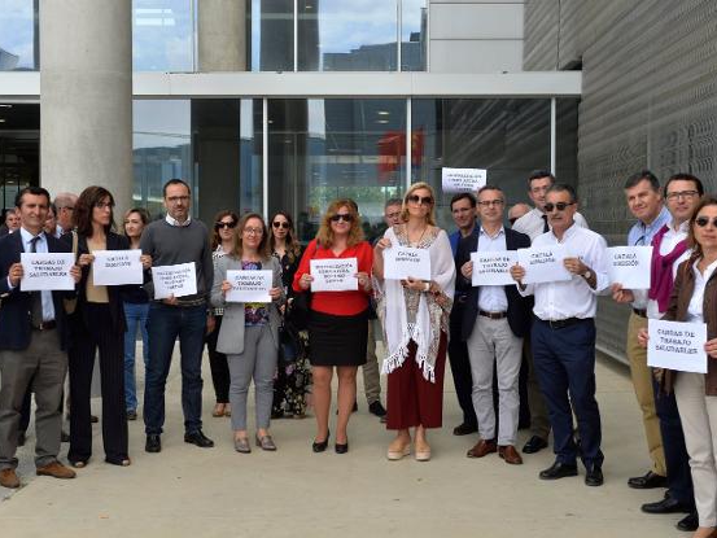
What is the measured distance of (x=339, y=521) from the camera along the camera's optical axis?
5.14 m

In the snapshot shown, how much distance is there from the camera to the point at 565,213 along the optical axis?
19.3ft

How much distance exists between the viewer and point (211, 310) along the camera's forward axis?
7319mm

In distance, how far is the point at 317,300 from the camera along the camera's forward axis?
6785 millimetres

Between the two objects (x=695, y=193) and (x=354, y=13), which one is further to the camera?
(x=354, y=13)

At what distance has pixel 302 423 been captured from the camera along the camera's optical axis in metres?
7.98

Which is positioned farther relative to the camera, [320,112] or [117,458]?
[320,112]

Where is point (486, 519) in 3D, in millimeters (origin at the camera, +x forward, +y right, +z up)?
(5192, 769, -1500)

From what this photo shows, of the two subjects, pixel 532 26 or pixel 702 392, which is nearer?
pixel 702 392

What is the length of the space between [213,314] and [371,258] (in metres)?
1.58

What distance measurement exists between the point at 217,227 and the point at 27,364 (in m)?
2.21

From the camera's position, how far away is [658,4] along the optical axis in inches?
366

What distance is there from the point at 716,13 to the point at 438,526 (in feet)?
17.1

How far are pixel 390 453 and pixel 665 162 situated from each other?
452cm

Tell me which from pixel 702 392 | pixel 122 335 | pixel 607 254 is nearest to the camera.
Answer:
pixel 702 392

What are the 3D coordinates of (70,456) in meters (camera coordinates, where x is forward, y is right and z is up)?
(6.48, -2.15, -1.41)

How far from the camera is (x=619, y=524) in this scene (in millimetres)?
5075

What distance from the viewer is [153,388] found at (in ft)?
22.8

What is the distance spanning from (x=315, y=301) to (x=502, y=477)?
194 cm

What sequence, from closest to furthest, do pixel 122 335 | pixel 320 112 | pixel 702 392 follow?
pixel 702 392
pixel 122 335
pixel 320 112

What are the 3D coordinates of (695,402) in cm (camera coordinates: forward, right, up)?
(469, 183, -72)

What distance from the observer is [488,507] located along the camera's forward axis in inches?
213

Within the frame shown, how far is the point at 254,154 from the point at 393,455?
8.10 meters
